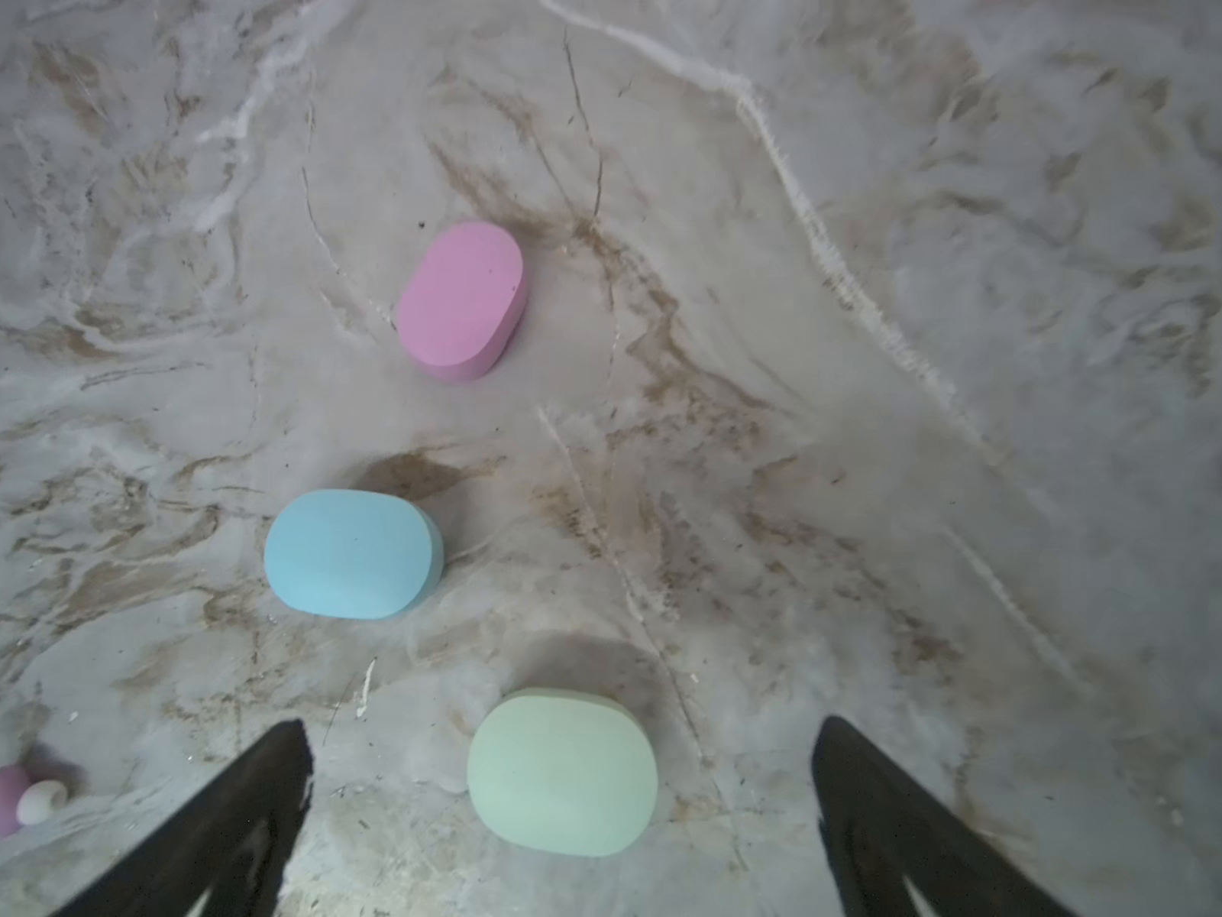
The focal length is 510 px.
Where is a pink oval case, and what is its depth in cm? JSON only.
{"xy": [463, 297], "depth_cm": 19.5}
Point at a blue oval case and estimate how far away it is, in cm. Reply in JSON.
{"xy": [352, 552], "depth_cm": 17.6}
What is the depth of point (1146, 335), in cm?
20.5
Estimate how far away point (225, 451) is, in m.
0.212
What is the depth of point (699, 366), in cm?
21.0
